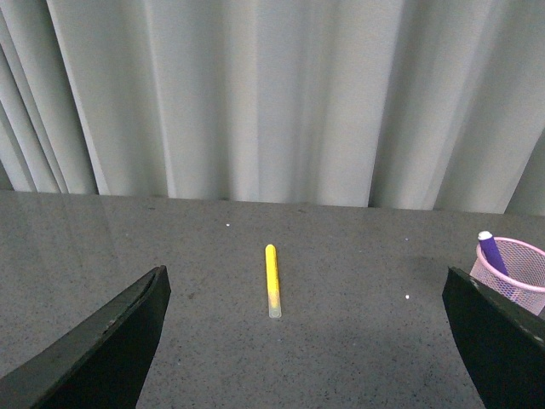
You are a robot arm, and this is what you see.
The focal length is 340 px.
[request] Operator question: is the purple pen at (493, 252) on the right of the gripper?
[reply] yes
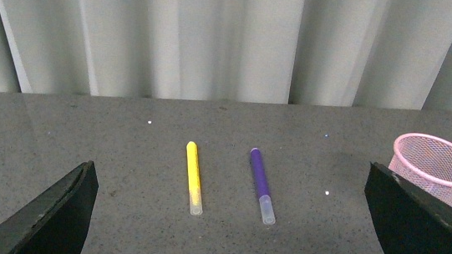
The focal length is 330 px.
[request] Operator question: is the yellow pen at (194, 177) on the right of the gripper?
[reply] no
